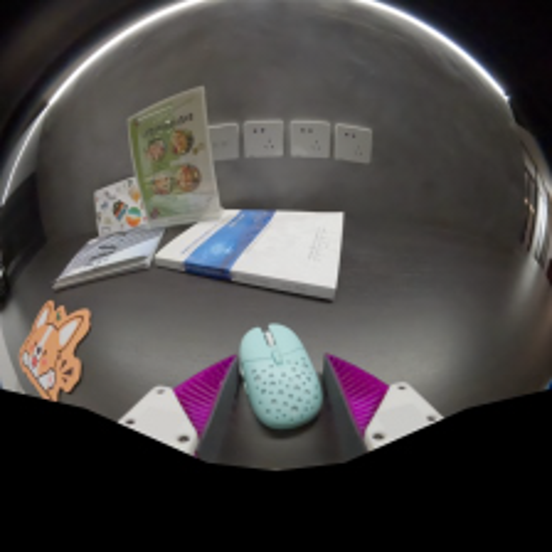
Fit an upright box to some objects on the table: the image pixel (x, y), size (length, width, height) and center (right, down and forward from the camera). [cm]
- mint green computer mouse: [284, 390]; [8.9, 5.5, 3.9]; [0.2, 8.5, 16.3] cm

